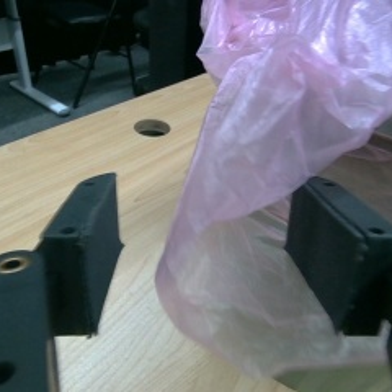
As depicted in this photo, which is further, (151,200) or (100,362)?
(151,200)

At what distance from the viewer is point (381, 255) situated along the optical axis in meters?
0.075

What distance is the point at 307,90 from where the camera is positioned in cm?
9.6

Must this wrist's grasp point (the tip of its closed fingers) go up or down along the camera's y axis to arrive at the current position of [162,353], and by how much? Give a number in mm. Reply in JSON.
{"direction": "down", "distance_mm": 100}

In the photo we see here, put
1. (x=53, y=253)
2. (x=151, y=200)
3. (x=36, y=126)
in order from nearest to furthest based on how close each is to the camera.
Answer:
(x=53, y=253), (x=151, y=200), (x=36, y=126)

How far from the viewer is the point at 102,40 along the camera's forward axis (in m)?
1.872

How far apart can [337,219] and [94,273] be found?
0.057m

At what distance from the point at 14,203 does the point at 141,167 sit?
0.464 feet

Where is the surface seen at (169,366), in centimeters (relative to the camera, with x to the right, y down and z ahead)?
(-1.8, 11.3, 23.3)

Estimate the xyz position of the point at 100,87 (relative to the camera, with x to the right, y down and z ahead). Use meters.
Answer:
(-0.583, -0.659, 2.121)

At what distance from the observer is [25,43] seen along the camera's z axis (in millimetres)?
1898

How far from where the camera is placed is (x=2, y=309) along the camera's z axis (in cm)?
5.5

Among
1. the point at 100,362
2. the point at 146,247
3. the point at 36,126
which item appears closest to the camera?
the point at 100,362

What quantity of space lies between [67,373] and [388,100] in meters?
0.229

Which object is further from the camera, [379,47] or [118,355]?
[118,355]

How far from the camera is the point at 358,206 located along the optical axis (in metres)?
0.087

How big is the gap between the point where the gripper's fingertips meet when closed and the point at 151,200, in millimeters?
255

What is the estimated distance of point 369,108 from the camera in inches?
3.84

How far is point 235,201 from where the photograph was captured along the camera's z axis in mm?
101

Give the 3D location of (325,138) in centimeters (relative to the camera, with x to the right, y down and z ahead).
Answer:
(3.5, -1.6, 9.7)

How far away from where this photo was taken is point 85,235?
0.074 metres

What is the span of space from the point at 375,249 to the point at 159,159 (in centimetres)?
36.5

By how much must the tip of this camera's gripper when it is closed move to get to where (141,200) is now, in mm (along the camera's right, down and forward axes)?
(-60, -3, 248)

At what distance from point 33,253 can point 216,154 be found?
5.4 cm

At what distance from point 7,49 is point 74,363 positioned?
2204 mm

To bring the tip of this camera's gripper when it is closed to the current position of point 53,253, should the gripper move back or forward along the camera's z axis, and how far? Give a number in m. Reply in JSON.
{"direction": "back", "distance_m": 0.041}
